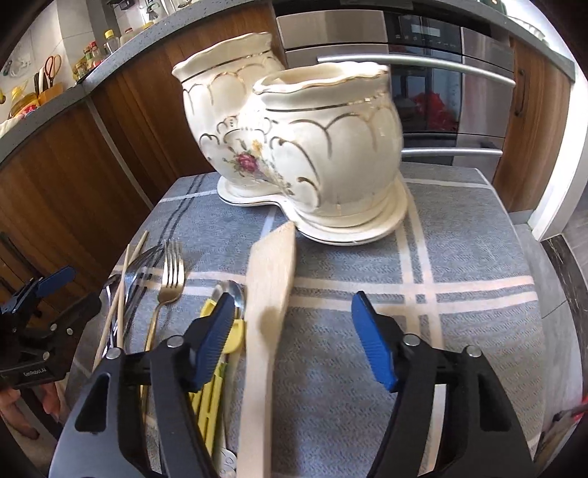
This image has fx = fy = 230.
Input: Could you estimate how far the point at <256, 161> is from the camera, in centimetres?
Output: about 15.0 centimetres
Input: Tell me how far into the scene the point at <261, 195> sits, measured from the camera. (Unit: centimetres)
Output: about 19.2 centimetres
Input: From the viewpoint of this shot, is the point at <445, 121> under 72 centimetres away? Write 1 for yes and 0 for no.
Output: 1
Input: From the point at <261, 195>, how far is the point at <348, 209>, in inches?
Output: about 3.4 inches
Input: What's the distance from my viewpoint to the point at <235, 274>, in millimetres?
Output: about 173 millimetres
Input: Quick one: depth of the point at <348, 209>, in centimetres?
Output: about 13.5 centimetres
